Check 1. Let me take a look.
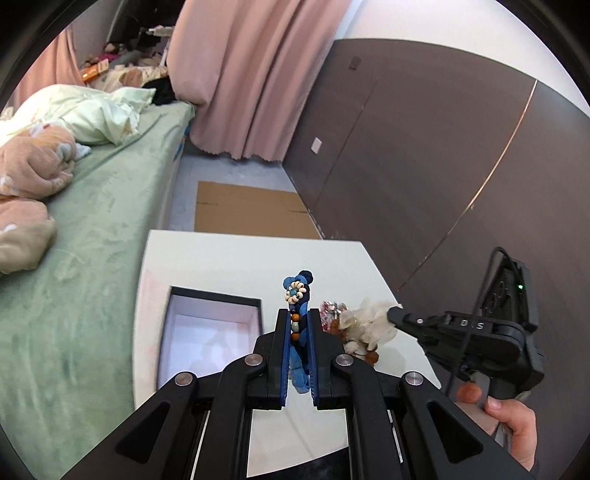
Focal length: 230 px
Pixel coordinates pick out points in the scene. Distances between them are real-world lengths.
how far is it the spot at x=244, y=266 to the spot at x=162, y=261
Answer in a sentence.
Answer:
The distance from the spot at x=244, y=266 to the spot at x=162, y=261 is 0.132 meters.
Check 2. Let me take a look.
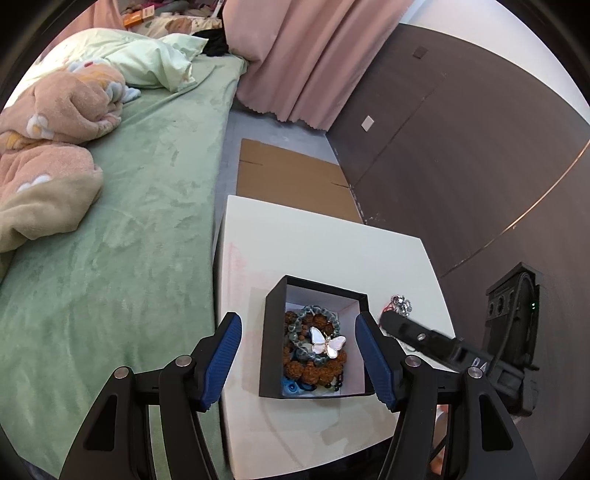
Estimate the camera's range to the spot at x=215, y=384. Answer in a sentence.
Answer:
The distance from the camera to the spot at x=215, y=384 is 0.073 meters.
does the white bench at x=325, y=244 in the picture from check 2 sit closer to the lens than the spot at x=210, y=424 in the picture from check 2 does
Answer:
Nope
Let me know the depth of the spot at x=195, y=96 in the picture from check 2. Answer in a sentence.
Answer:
Seen from the camera, the spot at x=195, y=96 in the picture from check 2 lies at a depth of 0.462 meters.
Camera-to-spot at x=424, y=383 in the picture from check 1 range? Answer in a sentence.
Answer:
From the lens, the spot at x=424, y=383 in the picture from check 1 is about 0.062 meters away.
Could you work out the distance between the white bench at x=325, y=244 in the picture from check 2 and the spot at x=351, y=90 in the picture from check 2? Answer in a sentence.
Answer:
distance from the white bench at x=325, y=244 in the picture from check 2 to the spot at x=351, y=90 in the picture from check 2 is roughly 1.532 meters
